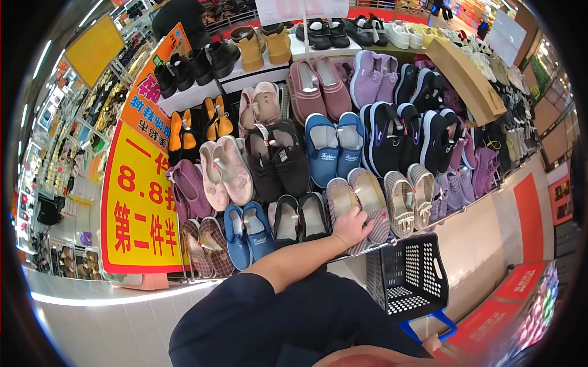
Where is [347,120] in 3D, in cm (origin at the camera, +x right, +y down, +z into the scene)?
(14.7, -18.8, 52.9)

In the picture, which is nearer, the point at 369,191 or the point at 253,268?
the point at 253,268

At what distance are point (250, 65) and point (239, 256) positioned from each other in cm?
68.0

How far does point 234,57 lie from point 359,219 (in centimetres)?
75.0

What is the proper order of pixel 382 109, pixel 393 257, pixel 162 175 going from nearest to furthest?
pixel 382 109 → pixel 162 175 → pixel 393 257

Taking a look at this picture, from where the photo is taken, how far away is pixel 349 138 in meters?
0.586

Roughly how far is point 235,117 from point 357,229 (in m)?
0.616

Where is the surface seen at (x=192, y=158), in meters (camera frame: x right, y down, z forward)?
(-0.505, -0.121, 0.798)

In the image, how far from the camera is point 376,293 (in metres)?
0.891

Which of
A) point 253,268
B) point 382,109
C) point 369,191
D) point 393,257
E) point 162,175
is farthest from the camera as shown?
point 393,257

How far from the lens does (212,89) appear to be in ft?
2.142

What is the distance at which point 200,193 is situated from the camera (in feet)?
1.990

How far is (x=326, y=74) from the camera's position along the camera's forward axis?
1.812 ft

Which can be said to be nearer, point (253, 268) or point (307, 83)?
point (253, 268)

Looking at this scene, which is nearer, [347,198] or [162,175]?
[347,198]

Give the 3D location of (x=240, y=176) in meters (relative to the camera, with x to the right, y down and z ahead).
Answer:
(-0.186, -0.023, 0.589)

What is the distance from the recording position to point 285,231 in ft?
1.954

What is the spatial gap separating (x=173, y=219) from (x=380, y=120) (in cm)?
82.2

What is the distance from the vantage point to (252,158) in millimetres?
529

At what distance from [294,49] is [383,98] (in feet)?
1.305

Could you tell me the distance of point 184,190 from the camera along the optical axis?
589mm

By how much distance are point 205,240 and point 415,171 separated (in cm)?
72.9

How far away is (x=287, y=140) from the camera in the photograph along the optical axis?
55.9cm
